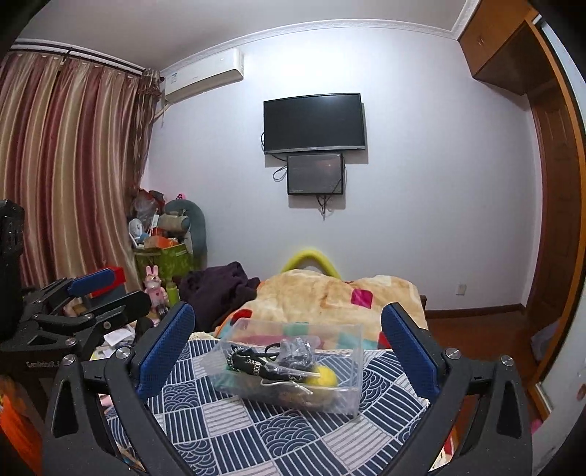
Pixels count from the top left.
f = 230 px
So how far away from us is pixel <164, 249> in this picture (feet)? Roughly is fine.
5 feet
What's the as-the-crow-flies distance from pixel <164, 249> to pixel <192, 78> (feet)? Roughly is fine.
5 feet
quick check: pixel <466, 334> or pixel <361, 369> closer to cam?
pixel <361, 369>
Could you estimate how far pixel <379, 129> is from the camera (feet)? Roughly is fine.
4 feet
